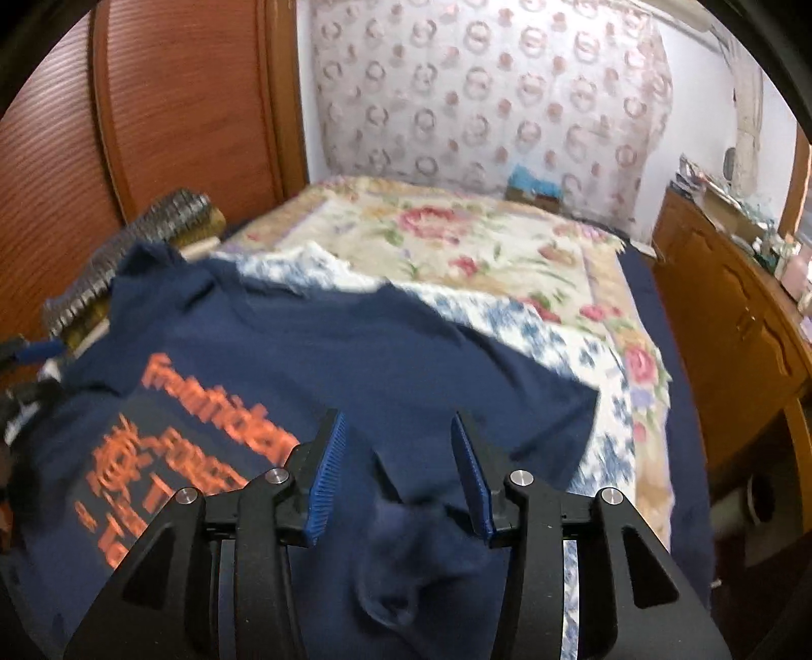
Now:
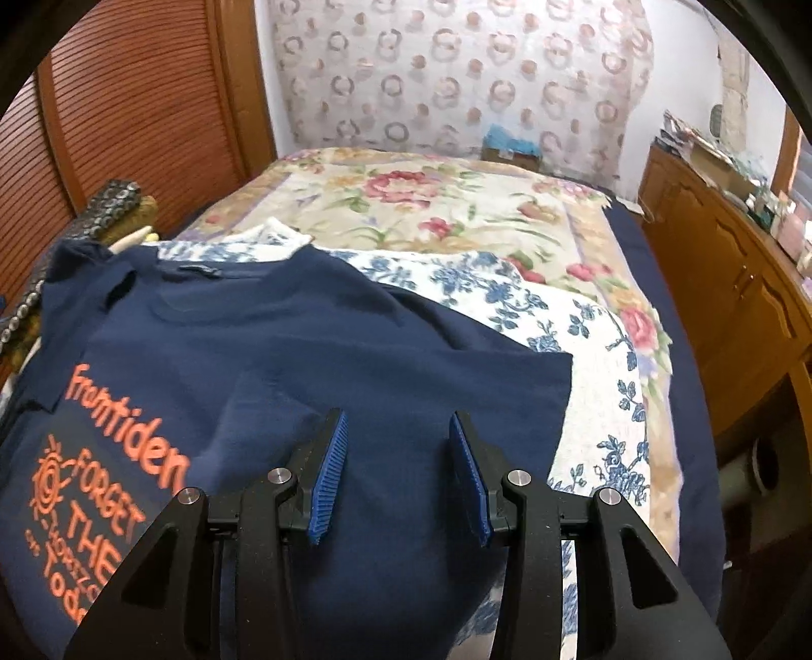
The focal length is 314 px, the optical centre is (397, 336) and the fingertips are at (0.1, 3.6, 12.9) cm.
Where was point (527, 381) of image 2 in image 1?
[552, 403]
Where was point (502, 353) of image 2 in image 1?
[537, 378]
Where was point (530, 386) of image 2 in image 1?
[554, 408]
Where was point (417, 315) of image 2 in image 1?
[477, 346]
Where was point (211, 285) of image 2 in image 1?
[300, 304]
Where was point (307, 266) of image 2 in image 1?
[390, 300]
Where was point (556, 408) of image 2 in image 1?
[572, 430]
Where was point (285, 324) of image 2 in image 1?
[371, 344]
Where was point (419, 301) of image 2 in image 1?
[477, 335]
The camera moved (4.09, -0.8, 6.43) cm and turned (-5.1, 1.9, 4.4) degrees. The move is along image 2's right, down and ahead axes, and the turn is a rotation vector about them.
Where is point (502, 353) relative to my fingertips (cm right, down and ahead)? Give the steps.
Match in image 1: (537, 378)
Lens distortion: too large to triangulate
Depth by eye ≈ 15.7 cm
Right of the camera ≈ 5.5 cm
Down from the camera ≈ 0.9 cm
From the fingertips = (right, down, depth) − fingertips = (5.5, 0.9, 15.7) − (0.1, 3.6, 12.9) = (5.4, -2.7, 2.8) cm
Between the fingers? no
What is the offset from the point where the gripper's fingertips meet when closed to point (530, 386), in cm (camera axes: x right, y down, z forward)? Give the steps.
Match in image 1: (554, 408)
Lens distortion: too large to triangulate
Depth by eye ≈ 14.4 cm
Right of the camera ≈ 6.6 cm
Down from the camera ≈ 2.5 cm
From the fingertips = (right, down, depth) − fingertips = (6.6, 2.5, 14.4) − (0.1, 3.6, 12.9) = (6.5, -1.1, 1.5) cm
Between the fingers? no
